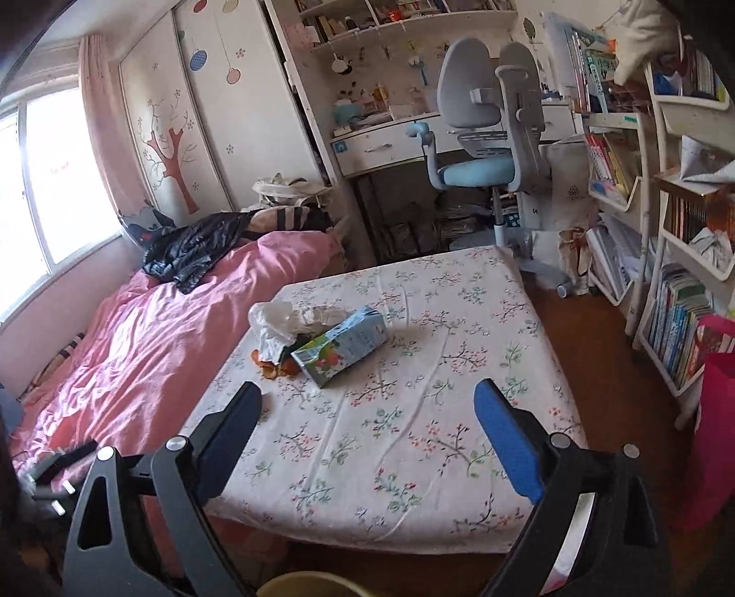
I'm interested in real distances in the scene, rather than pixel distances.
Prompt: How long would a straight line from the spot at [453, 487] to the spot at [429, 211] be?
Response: Roughly 1695 mm

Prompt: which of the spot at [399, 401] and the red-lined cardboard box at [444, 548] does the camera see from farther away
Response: Not visible

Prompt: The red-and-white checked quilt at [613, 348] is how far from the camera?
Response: Not in view

